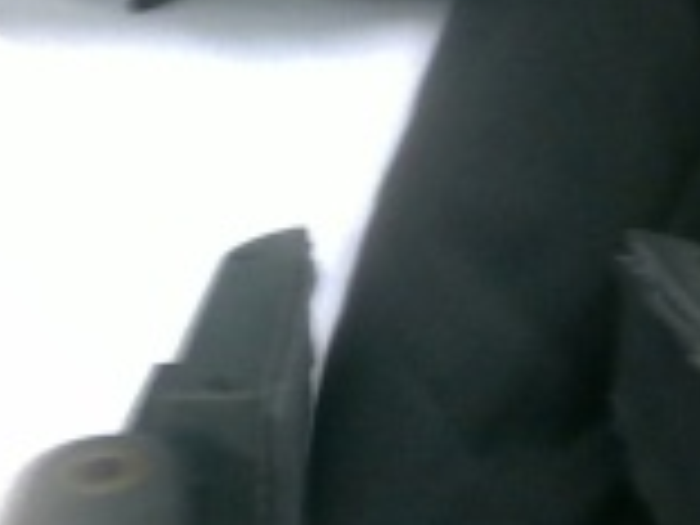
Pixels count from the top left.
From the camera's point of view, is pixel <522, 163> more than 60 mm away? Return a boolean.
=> true
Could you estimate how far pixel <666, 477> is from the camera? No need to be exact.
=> 86 mm
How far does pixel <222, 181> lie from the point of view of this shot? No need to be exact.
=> 125 mm
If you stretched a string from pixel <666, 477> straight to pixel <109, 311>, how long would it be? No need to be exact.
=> 66 mm
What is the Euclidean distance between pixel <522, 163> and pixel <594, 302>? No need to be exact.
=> 19 mm
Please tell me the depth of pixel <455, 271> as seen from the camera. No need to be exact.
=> 114 mm
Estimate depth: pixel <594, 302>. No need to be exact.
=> 115 mm
